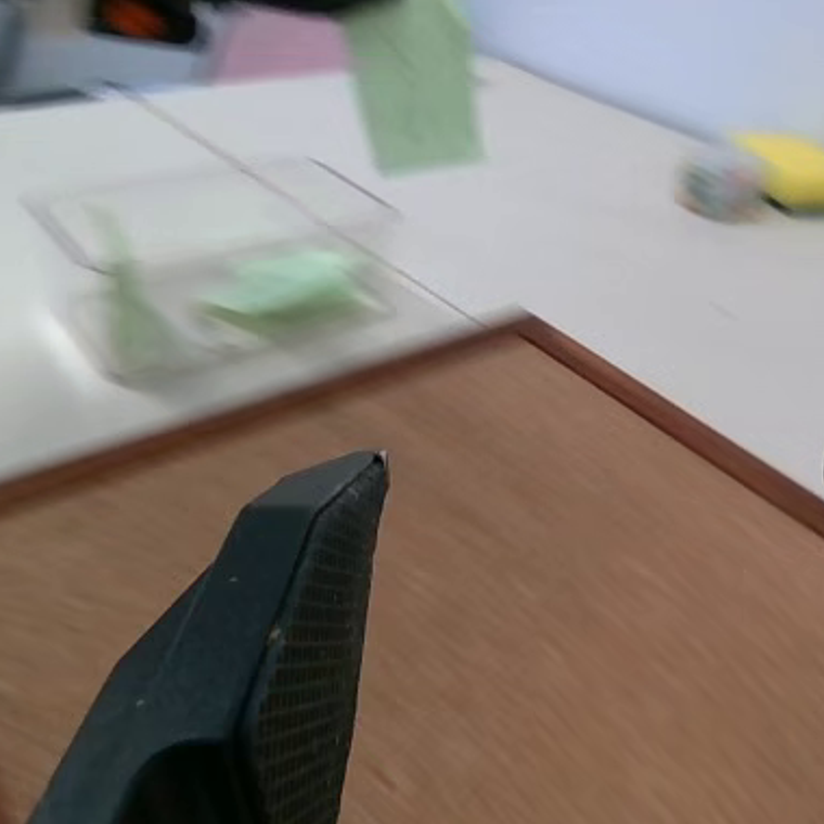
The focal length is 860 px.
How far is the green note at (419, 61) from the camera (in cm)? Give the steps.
Real span: about 4.5 cm
Edges: (354, 73), (472, 52)
Span in pixels = sqrt((472 - 354)^2 + (73 - 52)^2) = 120 px
Depth = focal length * real span / span in pixels = 860 * 4.5 / 120 = 32.2 cm
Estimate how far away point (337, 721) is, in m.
0.078
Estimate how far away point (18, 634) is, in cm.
24.7
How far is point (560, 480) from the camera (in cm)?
33.6
